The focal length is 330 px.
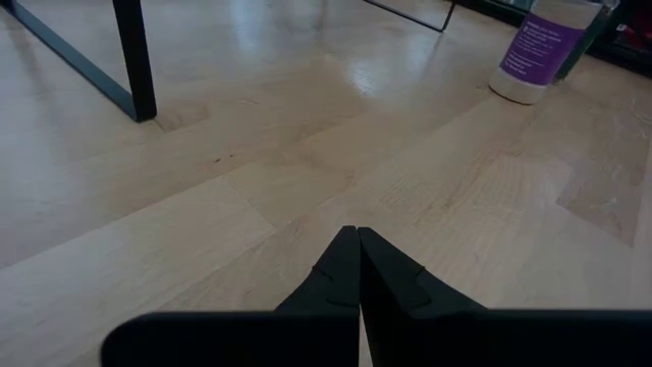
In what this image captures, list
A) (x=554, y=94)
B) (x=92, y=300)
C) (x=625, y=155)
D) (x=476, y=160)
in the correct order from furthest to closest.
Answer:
(x=554, y=94), (x=625, y=155), (x=476, y=160), (x=92, y=300)

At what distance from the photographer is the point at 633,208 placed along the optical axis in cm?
22.0

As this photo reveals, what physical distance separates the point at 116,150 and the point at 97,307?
0.085m

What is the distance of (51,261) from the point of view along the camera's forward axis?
11.7cm

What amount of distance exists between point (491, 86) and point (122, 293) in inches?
13.47

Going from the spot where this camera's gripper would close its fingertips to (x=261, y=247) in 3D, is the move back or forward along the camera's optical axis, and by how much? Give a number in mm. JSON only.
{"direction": "forward", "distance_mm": 30}

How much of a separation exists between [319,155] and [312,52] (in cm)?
15.4

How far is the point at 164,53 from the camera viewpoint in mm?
249

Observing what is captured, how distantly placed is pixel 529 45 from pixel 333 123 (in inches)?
7.80

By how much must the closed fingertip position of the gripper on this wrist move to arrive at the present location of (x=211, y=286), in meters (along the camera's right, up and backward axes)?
(-0.054, -0.018, -0.013)

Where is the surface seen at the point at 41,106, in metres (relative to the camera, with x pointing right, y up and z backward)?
(-0.156, 0.043, -0.177)

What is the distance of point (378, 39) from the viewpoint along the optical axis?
1.215ft

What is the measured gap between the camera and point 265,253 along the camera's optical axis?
0.454 ft

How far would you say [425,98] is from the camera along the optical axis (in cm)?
28.0

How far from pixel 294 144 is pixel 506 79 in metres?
0.228

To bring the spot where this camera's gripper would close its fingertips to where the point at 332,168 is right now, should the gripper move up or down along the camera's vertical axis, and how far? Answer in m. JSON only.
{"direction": "up", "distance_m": 0.029}

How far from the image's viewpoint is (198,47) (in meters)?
0.267

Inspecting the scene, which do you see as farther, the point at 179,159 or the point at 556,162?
the point at 556,162

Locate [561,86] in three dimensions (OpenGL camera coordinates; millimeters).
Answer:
(271, 116, -378)

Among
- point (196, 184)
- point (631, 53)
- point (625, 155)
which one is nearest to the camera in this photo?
point (196, 184)

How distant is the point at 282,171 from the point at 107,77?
0.437ft

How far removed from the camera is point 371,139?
8.55 inches

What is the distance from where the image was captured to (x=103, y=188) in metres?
0.146

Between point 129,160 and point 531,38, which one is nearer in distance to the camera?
point 129,160

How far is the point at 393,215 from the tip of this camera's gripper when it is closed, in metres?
0.065

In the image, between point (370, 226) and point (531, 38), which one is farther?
point (531, 38)

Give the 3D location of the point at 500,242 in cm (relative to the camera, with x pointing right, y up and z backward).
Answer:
(9.0, -2.9, -17.1)
